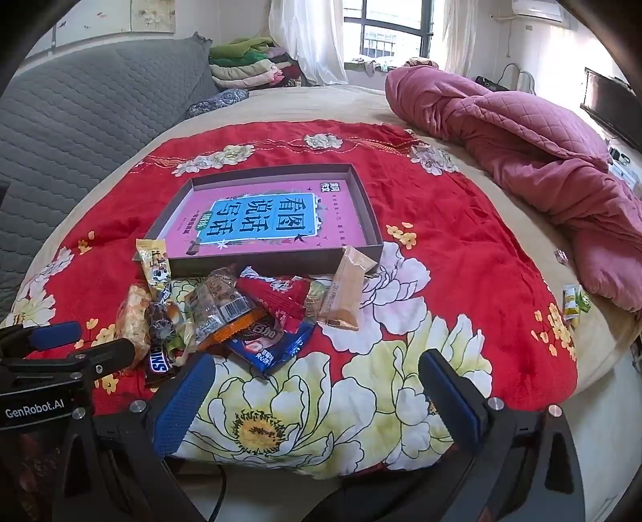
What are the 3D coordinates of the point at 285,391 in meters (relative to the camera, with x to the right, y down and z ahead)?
(-0.026, 0.088, 0.181)

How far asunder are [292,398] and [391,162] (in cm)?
48.1

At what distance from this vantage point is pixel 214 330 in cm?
19.1

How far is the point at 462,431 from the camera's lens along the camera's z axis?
0.063m

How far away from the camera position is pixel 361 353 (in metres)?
0.201

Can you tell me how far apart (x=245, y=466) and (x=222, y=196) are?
0.394 meters

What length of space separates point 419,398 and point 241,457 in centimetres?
15.2

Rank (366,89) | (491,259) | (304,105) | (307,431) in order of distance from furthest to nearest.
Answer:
(366,89) → (304,105) → (491,259) → (307,431)

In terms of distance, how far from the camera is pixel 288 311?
17.7 centimetres

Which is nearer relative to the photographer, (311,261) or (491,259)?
(311,261)

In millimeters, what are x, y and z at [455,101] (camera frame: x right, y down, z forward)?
(436, -568, 535)

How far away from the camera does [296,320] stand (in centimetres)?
17.8

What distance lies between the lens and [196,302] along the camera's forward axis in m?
0.202

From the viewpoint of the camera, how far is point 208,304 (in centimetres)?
19.9

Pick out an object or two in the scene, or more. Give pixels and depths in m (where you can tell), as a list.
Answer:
- Oreo packet (273, 341): 0.194 m
- tan packet (347, 289): 0.225 m
- grey padded headboard (80, 133)
- pink quilt (522, 137)
- box (257, 263): 0.255 m

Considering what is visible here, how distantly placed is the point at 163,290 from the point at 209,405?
12.5 centimetres

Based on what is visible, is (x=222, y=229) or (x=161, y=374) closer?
(x=161, y=374)

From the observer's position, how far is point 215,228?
0.325 metres
